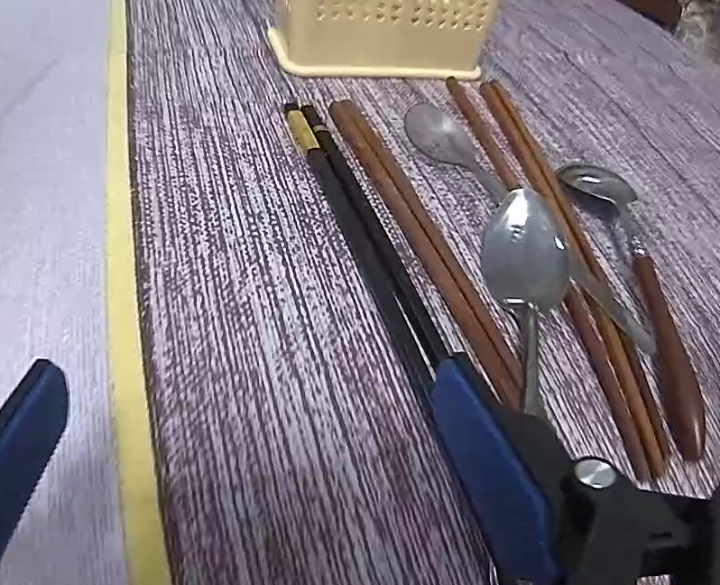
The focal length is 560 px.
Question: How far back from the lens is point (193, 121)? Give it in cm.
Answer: The camera is 24 centimeters from point (193, 121).

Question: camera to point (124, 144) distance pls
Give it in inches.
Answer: Depth: 9 inches.

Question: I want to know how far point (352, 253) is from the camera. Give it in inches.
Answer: 8 inches.

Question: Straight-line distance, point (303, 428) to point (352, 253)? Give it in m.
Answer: It's about 0.08 meters.

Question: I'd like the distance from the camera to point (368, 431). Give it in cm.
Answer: Around 17 centimeters.

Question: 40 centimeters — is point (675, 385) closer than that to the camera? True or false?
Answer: true

